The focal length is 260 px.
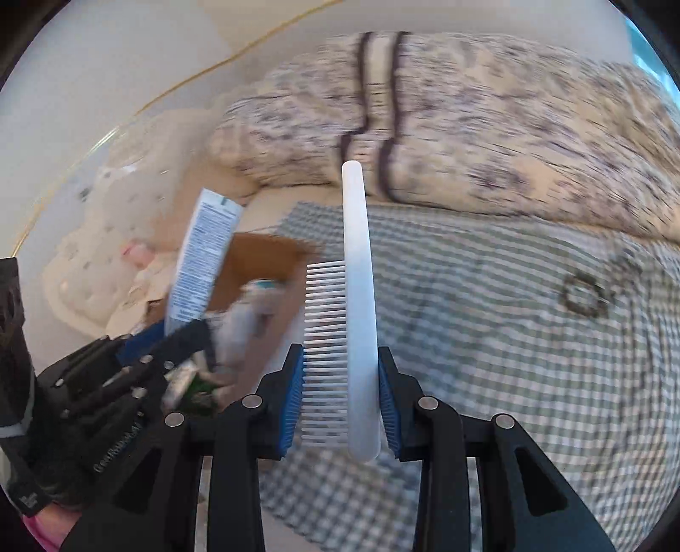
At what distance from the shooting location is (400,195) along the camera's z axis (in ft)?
1.536

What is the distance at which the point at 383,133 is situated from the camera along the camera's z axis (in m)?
0.564

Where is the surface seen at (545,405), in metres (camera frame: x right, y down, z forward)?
(0.227, 0.133, 0.202)

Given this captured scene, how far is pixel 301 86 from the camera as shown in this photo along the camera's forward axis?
0.636 metres

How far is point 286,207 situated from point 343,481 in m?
0.633

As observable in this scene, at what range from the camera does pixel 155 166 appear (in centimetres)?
87.2

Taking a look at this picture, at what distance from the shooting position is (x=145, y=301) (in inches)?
27.38

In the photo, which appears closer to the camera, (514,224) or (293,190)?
(514,224)

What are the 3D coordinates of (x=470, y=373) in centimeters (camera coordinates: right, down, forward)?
(15.1, 10.2, 26.7)

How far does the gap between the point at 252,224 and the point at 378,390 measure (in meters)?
0.672

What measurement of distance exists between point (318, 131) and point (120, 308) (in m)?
0.950

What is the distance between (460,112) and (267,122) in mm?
518

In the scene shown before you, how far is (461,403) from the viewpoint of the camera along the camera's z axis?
0.819 feet

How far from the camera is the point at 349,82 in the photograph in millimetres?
571

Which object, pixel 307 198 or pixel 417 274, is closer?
pixel 417 274

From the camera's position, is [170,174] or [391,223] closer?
[391,223]

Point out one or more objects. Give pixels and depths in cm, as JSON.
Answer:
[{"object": "white comb", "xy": [357, 297], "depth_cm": 12.7}]

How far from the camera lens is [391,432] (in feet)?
0.244
